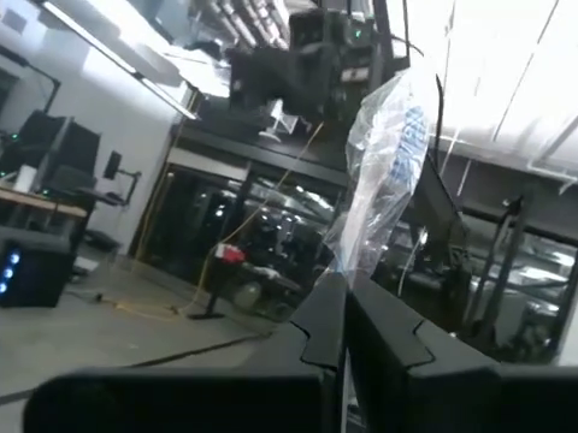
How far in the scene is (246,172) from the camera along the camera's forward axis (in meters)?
5.13

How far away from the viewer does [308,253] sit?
4.80 metres

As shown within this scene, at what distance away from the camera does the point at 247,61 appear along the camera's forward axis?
13.87 inches

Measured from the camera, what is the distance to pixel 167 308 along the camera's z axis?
4.32 metres

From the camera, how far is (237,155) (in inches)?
204.34

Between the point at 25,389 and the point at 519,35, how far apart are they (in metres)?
3.75

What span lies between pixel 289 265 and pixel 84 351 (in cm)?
252.0

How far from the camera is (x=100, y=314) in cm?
352.9

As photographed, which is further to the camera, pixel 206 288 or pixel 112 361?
pixel 206 288

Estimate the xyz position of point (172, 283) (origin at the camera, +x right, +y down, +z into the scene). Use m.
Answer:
(-1.484, 0.860, 5.092)

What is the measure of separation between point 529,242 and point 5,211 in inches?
198.38

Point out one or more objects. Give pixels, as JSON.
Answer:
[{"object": "clear plastic-wrapped toothbrush", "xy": [381, 156]}]

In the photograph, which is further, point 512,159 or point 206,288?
point 206,288

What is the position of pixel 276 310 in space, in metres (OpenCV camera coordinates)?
(-0.150, 1.178, 4.870)

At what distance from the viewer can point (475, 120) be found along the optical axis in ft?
12.69

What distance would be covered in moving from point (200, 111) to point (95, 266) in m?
2.40

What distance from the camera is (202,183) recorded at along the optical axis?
17.157ft
